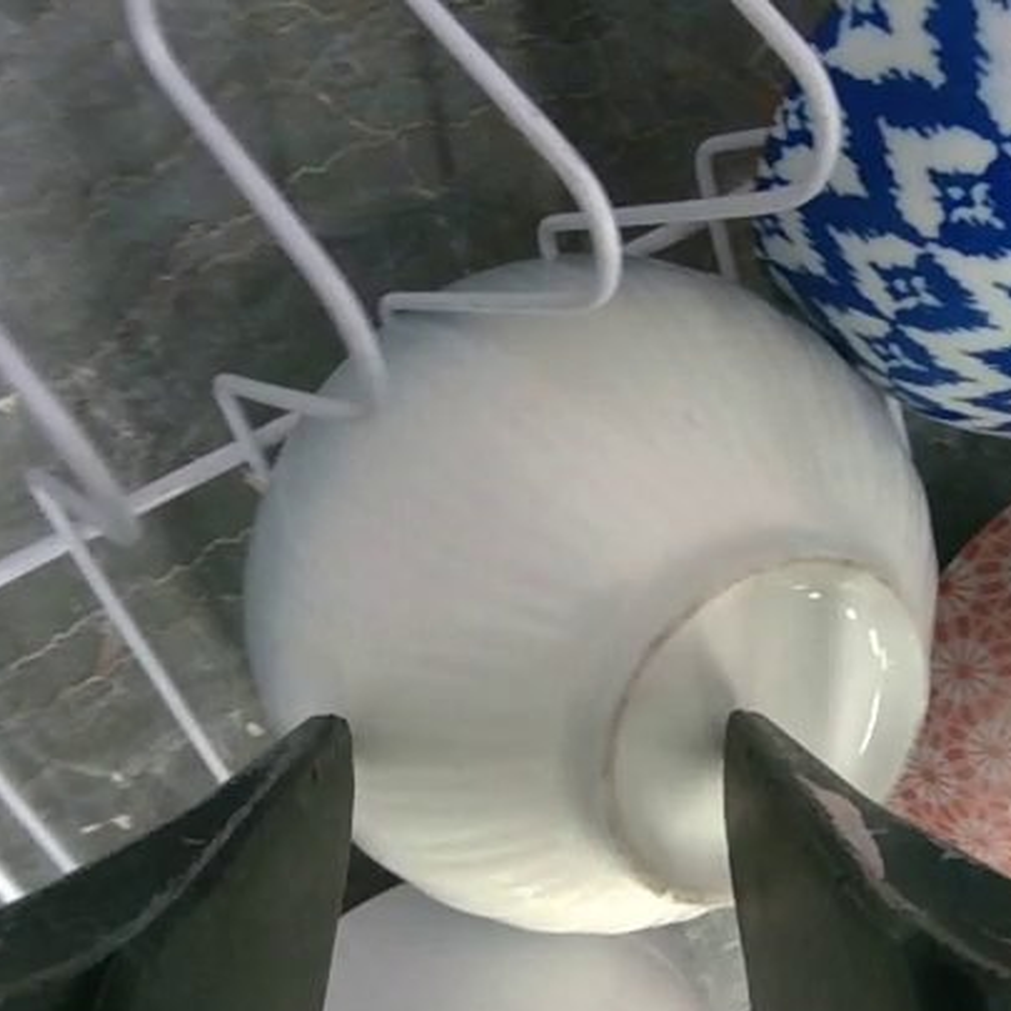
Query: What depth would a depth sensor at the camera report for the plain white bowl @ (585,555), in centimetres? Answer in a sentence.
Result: That's 13.7 cm.
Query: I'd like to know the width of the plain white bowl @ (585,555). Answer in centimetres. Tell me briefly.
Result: About 10.2 cm.
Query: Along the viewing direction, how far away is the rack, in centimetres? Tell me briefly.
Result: 19.1 cm, roughly.
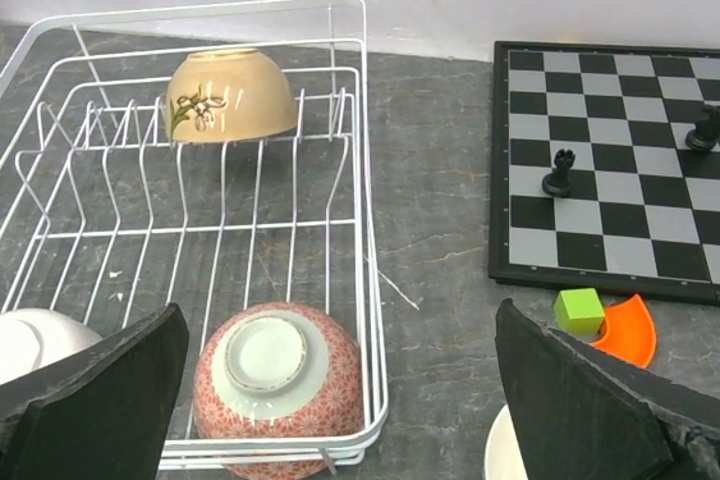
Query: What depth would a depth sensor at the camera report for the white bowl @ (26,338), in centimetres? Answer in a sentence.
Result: That's 33.6 cm.
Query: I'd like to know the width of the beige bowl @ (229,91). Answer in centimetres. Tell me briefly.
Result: About 9.9 cm.
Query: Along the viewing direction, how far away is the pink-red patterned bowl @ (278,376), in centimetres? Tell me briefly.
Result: 31.0 cm, roughly.
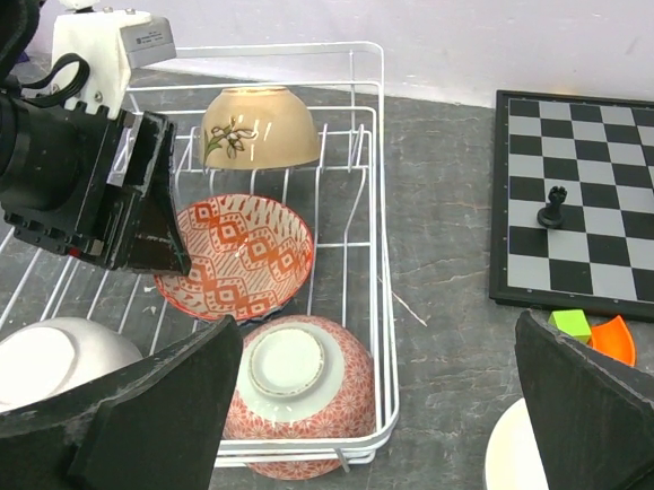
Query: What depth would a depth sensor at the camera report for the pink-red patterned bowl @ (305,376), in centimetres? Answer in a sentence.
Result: That's 30.0 cm.
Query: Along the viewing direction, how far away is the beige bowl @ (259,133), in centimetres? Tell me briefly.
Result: 41.8 cm, roughly.
